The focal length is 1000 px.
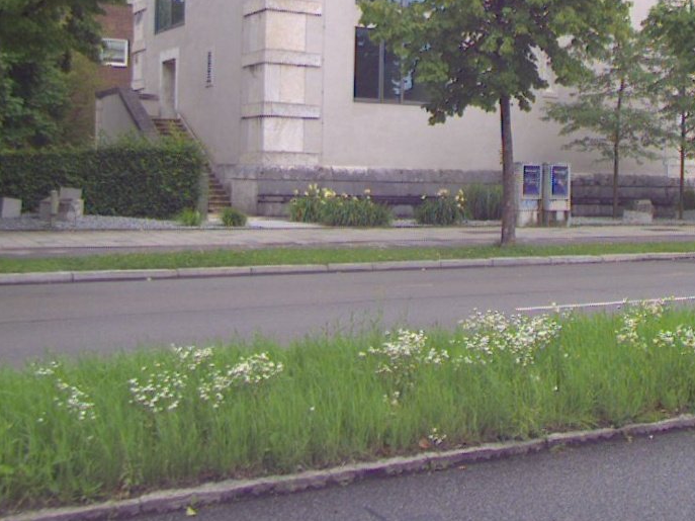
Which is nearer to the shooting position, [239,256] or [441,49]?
[239,256]

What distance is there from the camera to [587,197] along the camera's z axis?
33270mm

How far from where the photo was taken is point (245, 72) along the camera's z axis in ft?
95.6

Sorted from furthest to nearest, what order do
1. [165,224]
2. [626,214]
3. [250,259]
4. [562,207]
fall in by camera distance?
[626,214] > [562,207] > [165,224] > [250,259]

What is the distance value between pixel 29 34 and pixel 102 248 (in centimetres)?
347

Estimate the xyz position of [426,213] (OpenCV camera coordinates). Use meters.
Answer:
(2.10, -1.20, 26.41)

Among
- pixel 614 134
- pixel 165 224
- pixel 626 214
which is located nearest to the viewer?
pixel 165 224

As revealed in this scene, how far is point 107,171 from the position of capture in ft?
80.1

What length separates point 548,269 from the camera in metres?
15.5

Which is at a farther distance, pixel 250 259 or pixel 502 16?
pixel 502 16

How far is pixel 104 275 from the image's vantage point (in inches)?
564

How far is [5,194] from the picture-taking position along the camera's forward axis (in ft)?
72.9

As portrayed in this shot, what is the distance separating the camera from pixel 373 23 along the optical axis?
1804cm

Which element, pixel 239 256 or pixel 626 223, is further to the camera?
pixel 626 223

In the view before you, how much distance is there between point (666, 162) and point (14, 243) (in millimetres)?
25668

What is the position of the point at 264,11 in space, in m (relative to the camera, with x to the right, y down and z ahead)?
(-2.36, -6.84, 28.02)

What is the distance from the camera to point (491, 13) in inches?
776

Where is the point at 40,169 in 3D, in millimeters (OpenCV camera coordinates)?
(-7251, -2088, 23689)

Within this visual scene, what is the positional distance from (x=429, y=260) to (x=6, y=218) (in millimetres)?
9075

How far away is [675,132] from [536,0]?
41.5 feet

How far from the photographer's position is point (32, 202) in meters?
23.8

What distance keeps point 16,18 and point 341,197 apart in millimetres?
12046

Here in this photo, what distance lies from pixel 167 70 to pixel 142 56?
217 cm
